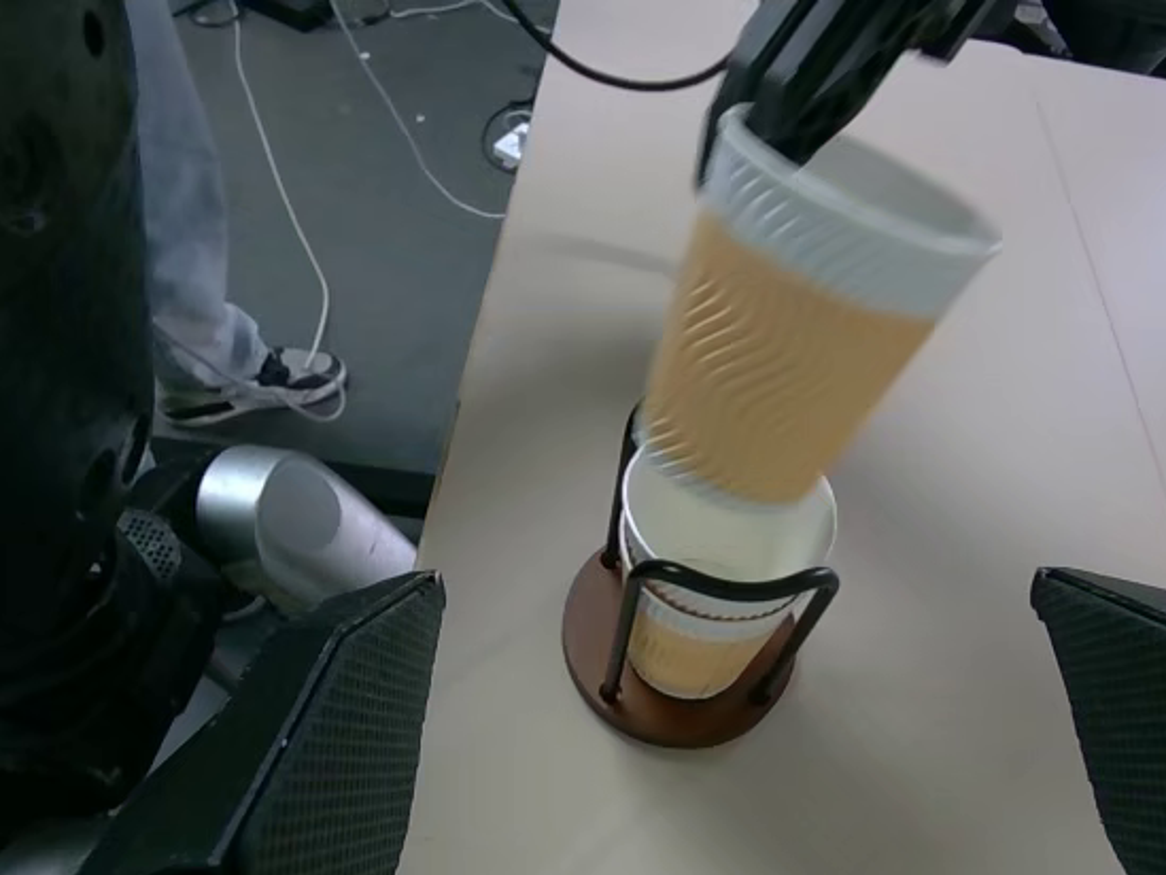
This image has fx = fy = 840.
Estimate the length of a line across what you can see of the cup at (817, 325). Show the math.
Physical size ≈ 5.7 cm
Opposite edges: (678, 283), (911, 354)
Apparent size = √((911 − 678)² + (354 − 283)²) = 244 px
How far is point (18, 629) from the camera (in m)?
0.34
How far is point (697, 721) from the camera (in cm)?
34.8
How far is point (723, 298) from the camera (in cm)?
19.1
